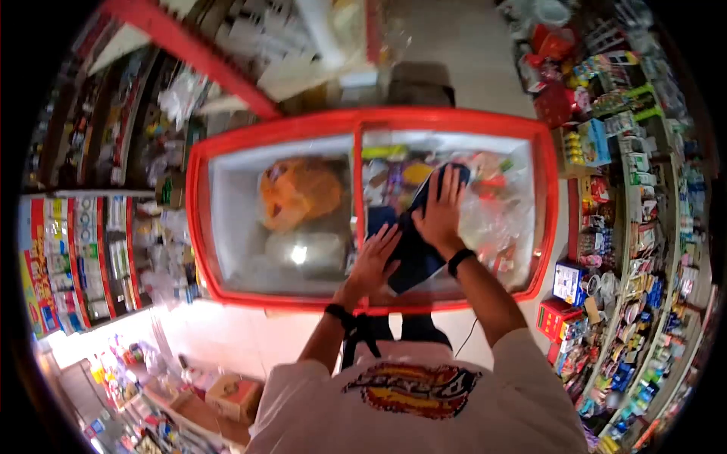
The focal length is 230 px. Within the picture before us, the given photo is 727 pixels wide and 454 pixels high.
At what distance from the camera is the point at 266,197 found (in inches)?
30.19

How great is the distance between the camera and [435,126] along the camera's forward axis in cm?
67.5

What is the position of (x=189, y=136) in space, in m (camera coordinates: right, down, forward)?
(-1.352, -0.708, 1.201)

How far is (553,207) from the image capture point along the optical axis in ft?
1.813

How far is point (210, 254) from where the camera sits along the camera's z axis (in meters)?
0.666

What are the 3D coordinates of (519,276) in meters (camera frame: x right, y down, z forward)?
(0.531, 0.159, 0.712)

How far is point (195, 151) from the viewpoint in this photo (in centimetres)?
60.0

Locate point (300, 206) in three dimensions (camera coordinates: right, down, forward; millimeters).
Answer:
(-243, -88, 748)

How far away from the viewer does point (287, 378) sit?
0.360m

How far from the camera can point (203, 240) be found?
25.24 inches

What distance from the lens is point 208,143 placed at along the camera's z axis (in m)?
0.644

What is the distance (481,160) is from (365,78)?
0.549m

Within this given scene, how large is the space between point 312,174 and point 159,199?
143.2 centimetres

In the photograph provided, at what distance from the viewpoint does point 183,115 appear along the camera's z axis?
0.404m

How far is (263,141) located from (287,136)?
0.316ft

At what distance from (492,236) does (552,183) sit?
0.873 feet

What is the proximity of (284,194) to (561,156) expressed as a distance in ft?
5.360
